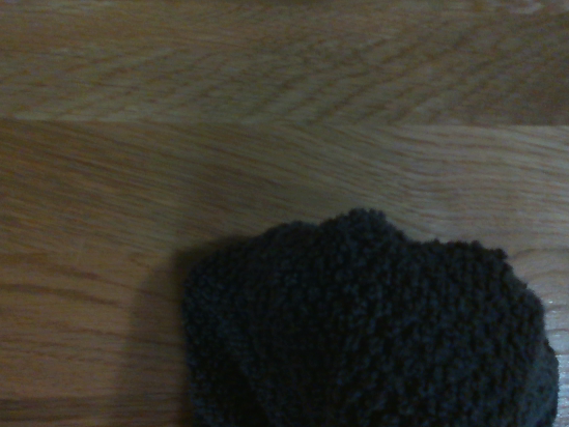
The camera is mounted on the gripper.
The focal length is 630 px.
1. At what distance from the camera does the spot at (463, 46) appear?
[A] 24.7 cm
[B] 13.9 cm
A
2. How far is the spot at (94, 11) from where the picture was taken?
[A] 23.1 cm
[B] 14.4 cm
A
3. distance from camera to the spot at (187, 2)?
[A] 70.3 cm
[B] 48.9 cm
[C] 34.0 cm
[D] 23.6 cm
D
4. Say the depth of the spot at (111, 273).
[A] 21.4 cm
[B] 42.5 cm
[C] 84.5 cm
A
5. What is the depth value of the spot at (136, 198)?
[A] 38.3 cm
[B] 66.7 cm
[C] 22.0 cm
C
6. From this vantage point, how far off is the spot at (364, 89)?
[A] 83.7 cm
[B] 12.7 cm
[C] 23.8 cm
[D] 44.7 cm
C
